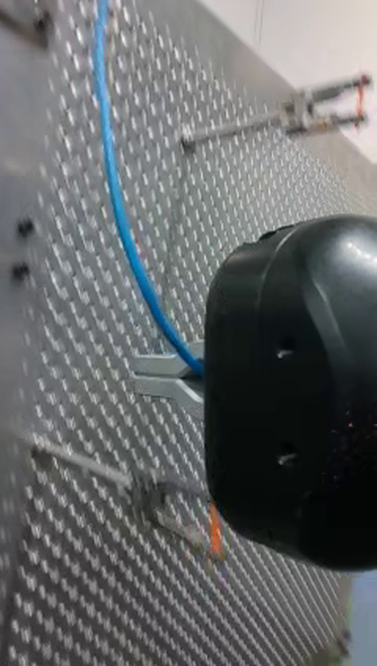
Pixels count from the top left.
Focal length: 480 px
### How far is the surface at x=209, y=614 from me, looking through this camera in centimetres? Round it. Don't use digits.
fifty-three centimetres

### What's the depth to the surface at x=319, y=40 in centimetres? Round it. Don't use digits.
one hundred forty-nine centimetres

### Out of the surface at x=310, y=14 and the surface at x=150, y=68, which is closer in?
the surface at x=150, y=68

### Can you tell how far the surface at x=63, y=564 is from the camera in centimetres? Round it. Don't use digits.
thirty-eight centimetres

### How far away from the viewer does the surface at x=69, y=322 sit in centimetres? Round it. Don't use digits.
thirty-seven centimetres

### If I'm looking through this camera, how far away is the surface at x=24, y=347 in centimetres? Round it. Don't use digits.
thirty-four centimetres

